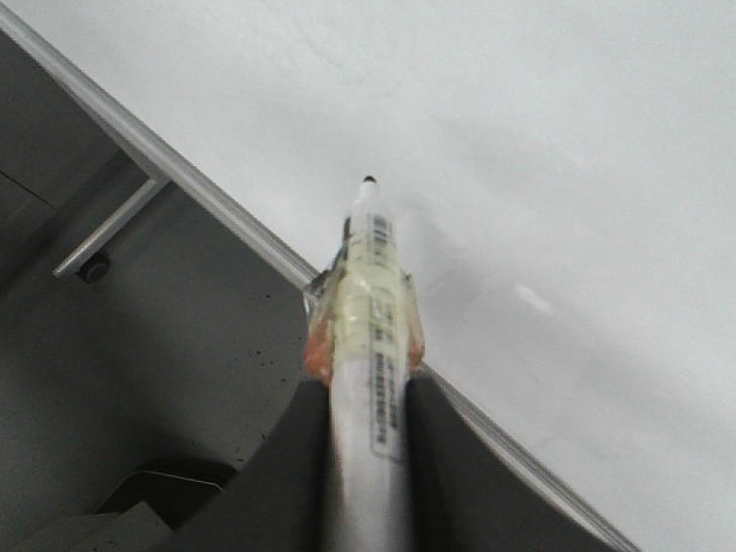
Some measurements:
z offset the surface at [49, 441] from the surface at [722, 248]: 97.3 centimetres
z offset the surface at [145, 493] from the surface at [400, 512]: 88.0 centimetres
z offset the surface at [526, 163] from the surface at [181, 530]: 13.6 centimetres
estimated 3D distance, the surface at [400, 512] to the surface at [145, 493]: 100.5 centimetres
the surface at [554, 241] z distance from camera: 21.2 centimetres
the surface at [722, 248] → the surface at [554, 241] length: 5.3 centimetres
